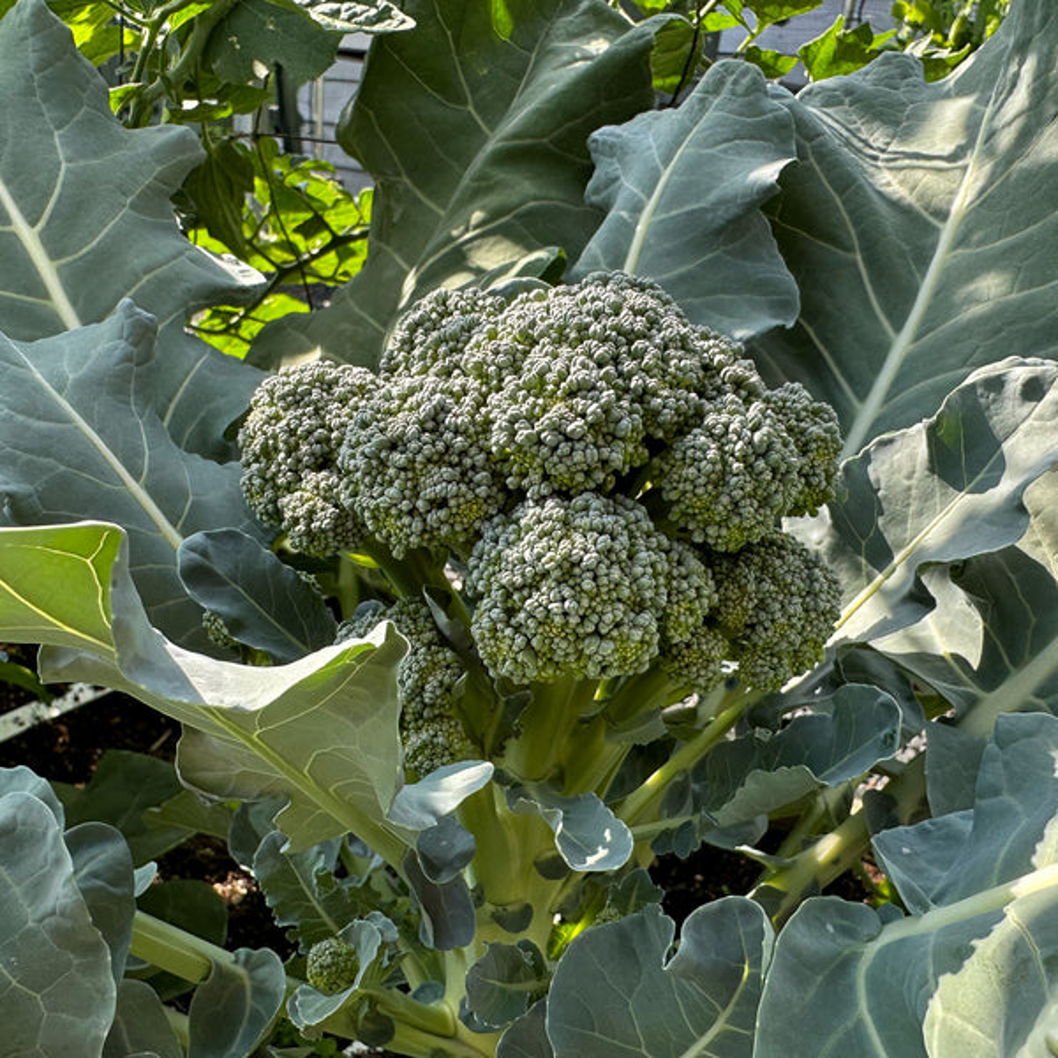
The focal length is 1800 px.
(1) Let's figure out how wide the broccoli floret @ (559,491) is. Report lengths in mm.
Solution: 148 millimetres
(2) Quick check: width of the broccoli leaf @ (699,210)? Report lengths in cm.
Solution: 7.1 centimetres
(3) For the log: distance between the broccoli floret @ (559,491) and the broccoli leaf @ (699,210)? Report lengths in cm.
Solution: 12.3 centimetres
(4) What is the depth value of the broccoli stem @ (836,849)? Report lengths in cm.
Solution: 50.7 centimetres
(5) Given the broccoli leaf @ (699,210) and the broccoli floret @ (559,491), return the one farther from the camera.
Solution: the broccoli leaf
